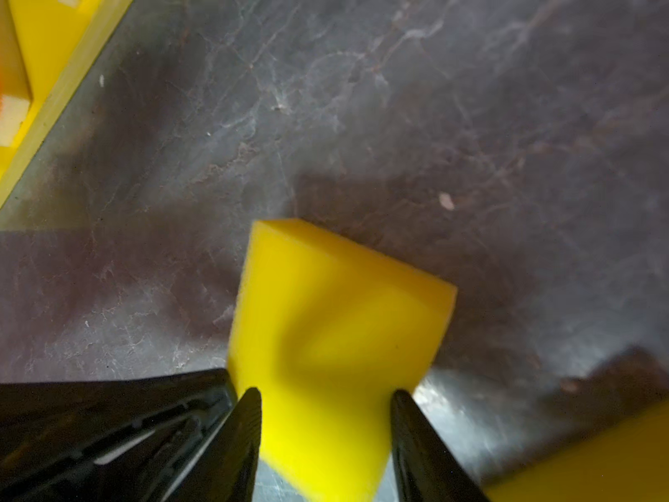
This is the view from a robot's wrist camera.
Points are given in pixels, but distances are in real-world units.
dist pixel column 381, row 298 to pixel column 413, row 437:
3.4 cm
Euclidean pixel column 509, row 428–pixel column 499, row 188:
7.5 cm
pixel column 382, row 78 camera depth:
10.3 cm
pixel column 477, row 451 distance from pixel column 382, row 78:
13.0 cm
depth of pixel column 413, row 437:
7.4 cm
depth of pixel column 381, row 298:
8.5 cm
